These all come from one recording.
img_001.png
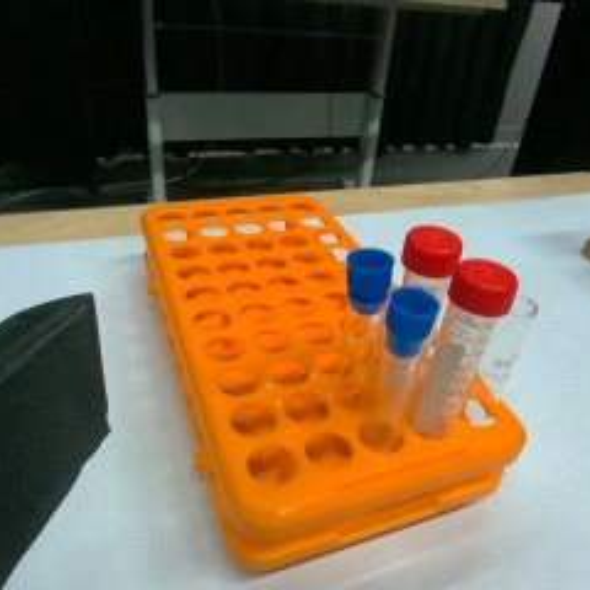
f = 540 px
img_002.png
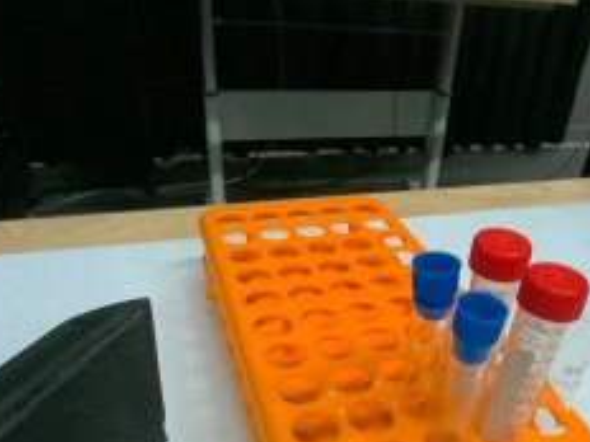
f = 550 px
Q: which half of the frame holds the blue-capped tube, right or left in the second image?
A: right
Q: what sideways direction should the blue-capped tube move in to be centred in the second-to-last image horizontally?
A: left
